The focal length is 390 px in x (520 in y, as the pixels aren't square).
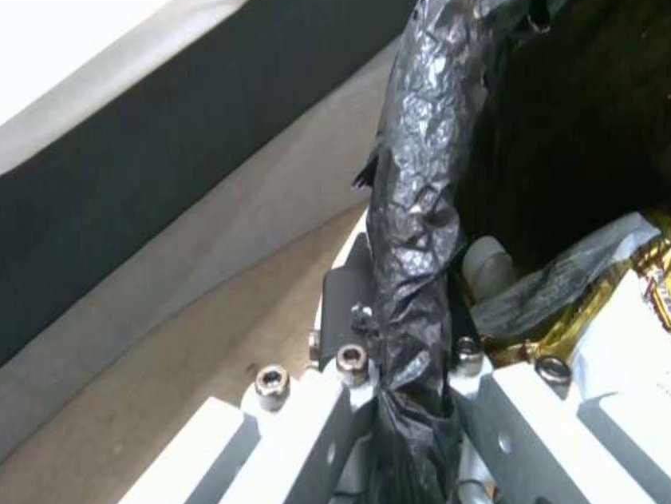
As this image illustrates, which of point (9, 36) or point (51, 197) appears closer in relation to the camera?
point (9, 36)

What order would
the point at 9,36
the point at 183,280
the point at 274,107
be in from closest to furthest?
the point at 9,36, the point at 274,107, the point at 183,280

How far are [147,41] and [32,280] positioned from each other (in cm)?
22.1

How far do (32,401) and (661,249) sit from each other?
2.229 feet

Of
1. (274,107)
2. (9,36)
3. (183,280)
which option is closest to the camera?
(9,36)

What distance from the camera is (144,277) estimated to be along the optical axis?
50.6cm

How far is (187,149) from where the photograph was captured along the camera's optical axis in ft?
1.28

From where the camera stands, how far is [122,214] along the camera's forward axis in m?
0.38

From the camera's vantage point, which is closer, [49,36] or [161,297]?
[49,36]

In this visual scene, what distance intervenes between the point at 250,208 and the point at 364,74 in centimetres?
20.9

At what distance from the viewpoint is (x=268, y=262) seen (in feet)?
2.06

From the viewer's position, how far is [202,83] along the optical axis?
0.36 m

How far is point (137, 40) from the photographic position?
276 mm

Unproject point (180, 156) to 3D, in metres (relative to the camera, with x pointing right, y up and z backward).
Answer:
(-0.156, 0.072, -0.389)

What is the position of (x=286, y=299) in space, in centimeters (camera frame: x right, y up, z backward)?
(-7.7, -5.7, -60.2)

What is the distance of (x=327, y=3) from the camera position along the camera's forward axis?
405 millimetres

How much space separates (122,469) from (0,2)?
44.3 centimetres

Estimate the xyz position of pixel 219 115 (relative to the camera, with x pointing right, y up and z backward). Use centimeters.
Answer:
(-11.7, 10.3, -39.1)

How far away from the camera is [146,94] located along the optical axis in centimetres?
33.4

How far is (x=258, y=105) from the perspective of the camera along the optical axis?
0.41 metres

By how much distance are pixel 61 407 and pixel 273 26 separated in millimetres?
498

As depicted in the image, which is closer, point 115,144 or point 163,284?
point 115,144

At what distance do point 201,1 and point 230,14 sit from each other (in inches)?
1.99
